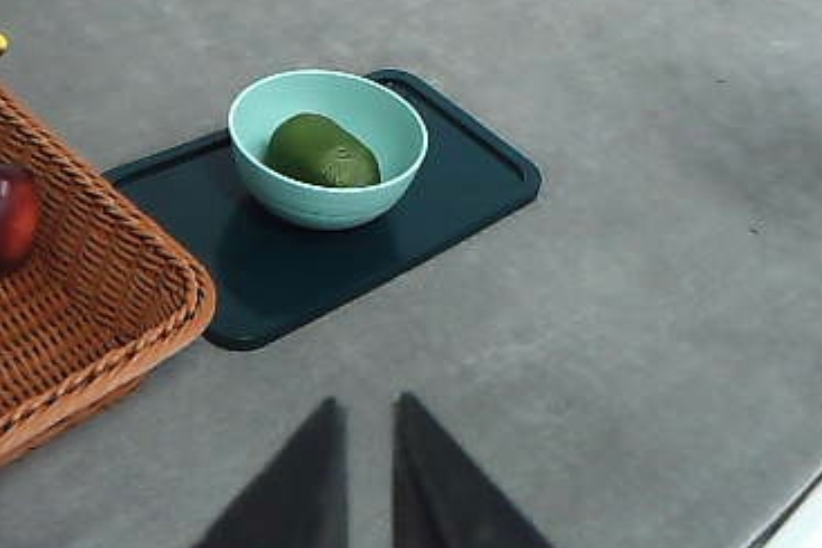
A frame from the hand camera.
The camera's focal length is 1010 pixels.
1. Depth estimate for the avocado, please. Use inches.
24.4 inches
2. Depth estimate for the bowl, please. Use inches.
25.5 inches
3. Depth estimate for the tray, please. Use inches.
26.5 inches
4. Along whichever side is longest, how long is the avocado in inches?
2.8 inches
